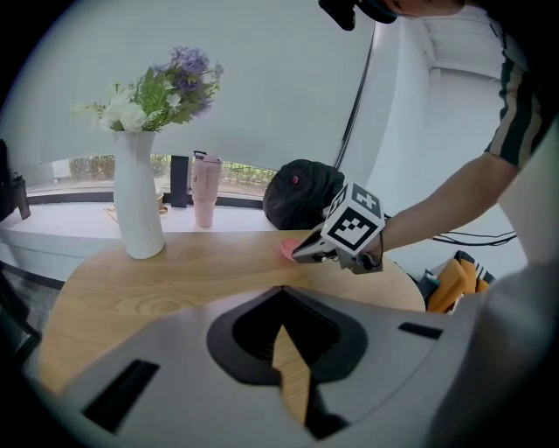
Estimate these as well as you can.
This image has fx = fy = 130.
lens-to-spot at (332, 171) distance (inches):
18
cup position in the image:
(287, 248)
